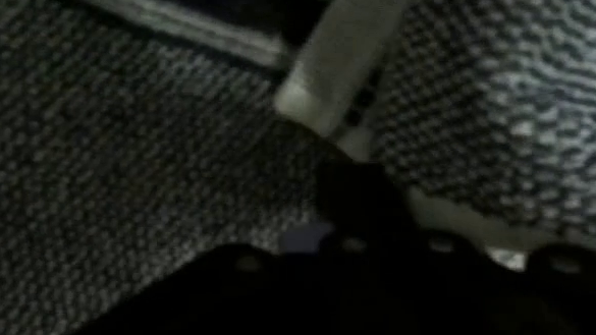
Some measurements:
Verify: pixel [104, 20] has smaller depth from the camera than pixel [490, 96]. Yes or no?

No.

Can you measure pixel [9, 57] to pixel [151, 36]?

3.4 centimeters.

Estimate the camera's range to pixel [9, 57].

17.2 centimeters.

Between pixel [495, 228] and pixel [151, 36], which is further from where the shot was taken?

Pixel [151, 36].

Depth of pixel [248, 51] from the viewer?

18.9 centimeters.

